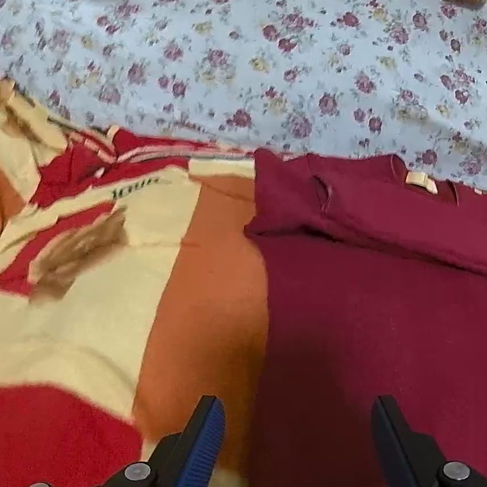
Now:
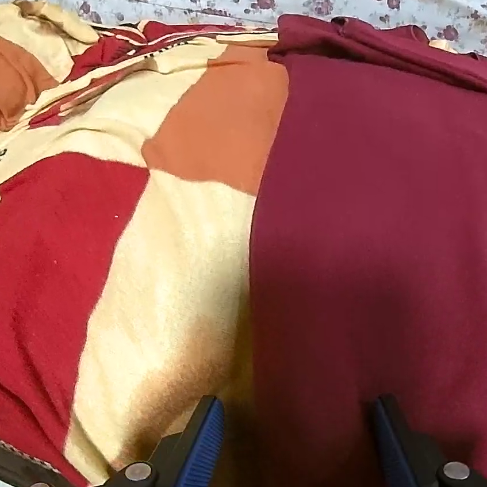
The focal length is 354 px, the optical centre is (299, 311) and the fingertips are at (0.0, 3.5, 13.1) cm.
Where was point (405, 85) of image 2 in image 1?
[382, 268]
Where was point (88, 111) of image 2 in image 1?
[64, 300]
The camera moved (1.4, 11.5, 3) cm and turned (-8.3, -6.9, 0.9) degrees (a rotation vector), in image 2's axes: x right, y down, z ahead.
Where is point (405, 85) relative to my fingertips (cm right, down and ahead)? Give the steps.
Match in image 1: (382, 268)
Lens distortion: too large to triangulate
Estimated depth ≈ 22.6 cm
Right of the camera ≈ 8.2 cm
Down from the camera ≈ -17.6 cm
Offset = (right, down, depth) − fingertips = (8.2, -17.6, 22.6) − (0.0, 3.5, 13.1) = (8.2, -21.1, 9.5) cm
Between the fingers? no
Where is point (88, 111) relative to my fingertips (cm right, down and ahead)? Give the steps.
Match in image 1: (64, 300)
Lens distortion: too large to triangulate
Estimated depth ≈ 19.7 cm
Right of the camera ≈ -15.6 cm
Down from the camera ≈ -14.8 cm
Offset = (right, down, depth) − fingertips = (-15.6, -14.8, 19.7) − (0.0, 3.5, 13.1) = (-15.6, -18.3, 6.6) cm
Between the fingers? no
